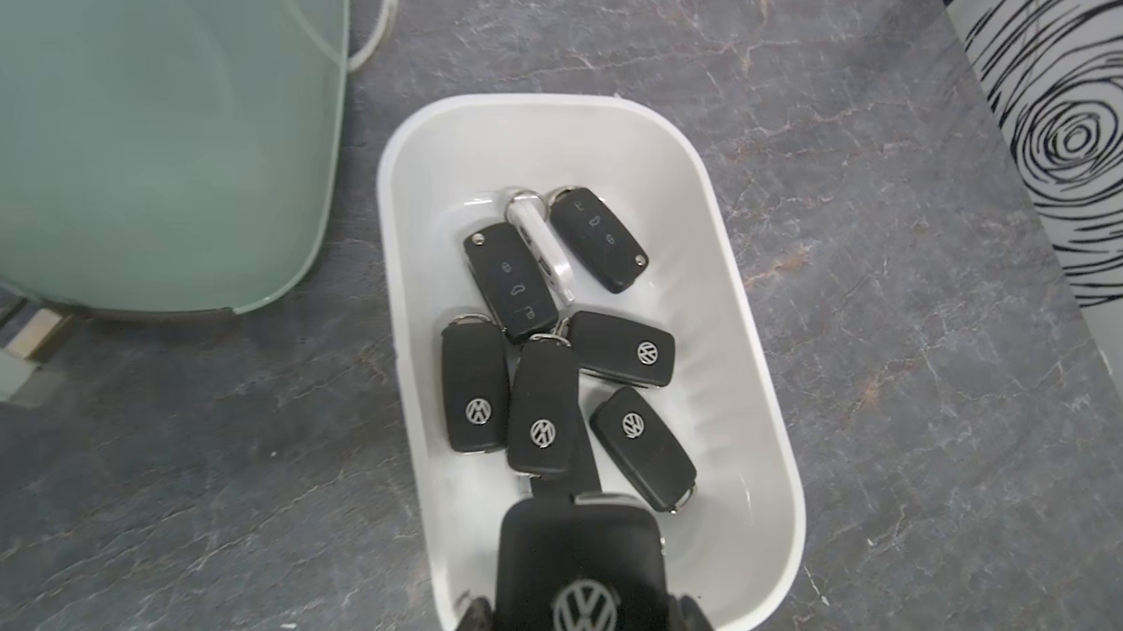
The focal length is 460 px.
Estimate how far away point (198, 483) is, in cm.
20.8
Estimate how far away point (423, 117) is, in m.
0.211
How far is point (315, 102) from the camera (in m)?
0.215
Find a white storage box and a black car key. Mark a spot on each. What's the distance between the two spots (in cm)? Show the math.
White storage box: pixel (477, 144), depth ≈ 23.9 cm
Black car key: pixel (636, 437), depth ≈ 24.8 cm
Offset across the image ≈ 16.7 cm
Depth offset = 24.8 - 23.9 = 0.9 cm
Distance = sqrt(offset across the image^2 + depth offset^2) = sqrt(16.7^2 + 0.9^2) = 16.7 cm
